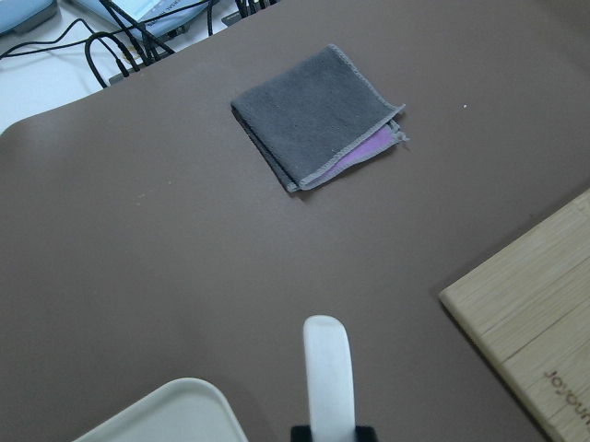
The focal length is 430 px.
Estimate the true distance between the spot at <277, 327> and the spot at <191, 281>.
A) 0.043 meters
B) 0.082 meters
B) 0.082 meters
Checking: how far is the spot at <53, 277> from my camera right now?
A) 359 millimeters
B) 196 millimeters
A) 359 millimeters
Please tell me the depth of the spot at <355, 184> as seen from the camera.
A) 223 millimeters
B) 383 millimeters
B) 383 millimeters
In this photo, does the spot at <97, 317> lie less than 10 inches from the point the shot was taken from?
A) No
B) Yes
A) No
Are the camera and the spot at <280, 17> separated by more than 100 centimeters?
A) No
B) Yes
A) No
